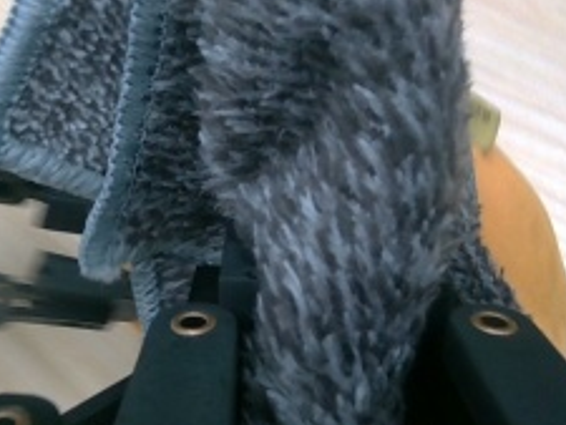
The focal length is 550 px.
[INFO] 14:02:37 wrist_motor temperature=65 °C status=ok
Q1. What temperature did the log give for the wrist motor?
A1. The log gave a wrist motor temperature of 65 °C.

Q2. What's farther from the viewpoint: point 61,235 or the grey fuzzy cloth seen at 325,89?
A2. point 61,235

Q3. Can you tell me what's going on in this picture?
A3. A fuzzy grey cloth with stitched blue-grey edges hangs in front of the camera, between the black parts of a gripper. Behind it are a smooth, rounded tan object and a pale surface with faint streaks.

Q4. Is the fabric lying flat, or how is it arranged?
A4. Draped and folded over

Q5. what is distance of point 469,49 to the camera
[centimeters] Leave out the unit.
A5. 27.1

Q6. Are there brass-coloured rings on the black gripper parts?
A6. Yes, the black gripper parts have brass-coloured rings set into them.

